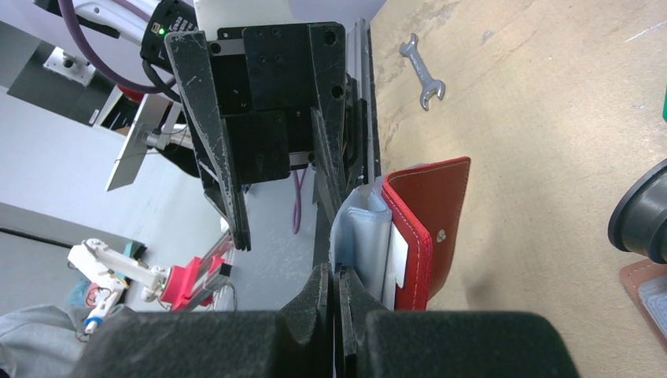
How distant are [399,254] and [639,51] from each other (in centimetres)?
23.4

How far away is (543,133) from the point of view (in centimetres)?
26.1

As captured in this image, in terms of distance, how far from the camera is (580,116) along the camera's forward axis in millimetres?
241

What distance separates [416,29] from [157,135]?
1.135 metres

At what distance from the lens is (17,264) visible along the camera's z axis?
2394mm

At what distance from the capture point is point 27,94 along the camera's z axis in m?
1.077

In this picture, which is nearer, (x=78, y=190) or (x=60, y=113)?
(x=60, y=113)

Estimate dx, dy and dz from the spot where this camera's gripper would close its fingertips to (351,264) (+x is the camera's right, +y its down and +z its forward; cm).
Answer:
(0.7, -0.9, -1.6)

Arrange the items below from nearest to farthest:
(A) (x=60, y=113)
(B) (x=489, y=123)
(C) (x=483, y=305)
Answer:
(C) (x=483, y=305) < (B) (x=489, y=123) < (A) (x=60, y=113)

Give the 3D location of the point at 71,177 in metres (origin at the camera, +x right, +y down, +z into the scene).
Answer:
(-2.063, -0.119, 2.601)

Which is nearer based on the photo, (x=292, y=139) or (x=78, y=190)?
(x=292, y=139)

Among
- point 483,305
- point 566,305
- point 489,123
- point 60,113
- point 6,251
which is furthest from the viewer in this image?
point 6,251

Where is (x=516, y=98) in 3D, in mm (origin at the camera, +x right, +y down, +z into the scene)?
(155, -82, 296)

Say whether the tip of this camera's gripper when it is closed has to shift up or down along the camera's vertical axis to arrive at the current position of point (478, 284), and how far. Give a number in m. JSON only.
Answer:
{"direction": "down", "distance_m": 0.034}

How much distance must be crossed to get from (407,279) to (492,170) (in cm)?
20.8

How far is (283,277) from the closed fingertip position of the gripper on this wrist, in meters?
0.431

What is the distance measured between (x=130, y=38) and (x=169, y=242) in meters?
2.771

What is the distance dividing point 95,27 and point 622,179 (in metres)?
0.499

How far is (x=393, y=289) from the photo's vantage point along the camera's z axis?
124mm

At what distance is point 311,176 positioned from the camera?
0.616 metres

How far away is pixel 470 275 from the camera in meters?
0.269

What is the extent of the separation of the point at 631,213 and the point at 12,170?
339.3 cm

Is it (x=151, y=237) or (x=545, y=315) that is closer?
(x=545, y=315)

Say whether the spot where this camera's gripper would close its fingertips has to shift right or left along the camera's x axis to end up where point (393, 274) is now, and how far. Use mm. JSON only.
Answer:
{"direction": "right", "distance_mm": 22}

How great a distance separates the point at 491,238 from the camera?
264 millimetres

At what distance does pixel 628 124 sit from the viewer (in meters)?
0.212

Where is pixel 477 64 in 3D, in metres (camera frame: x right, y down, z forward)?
(0.146, -0.136, 0.357)
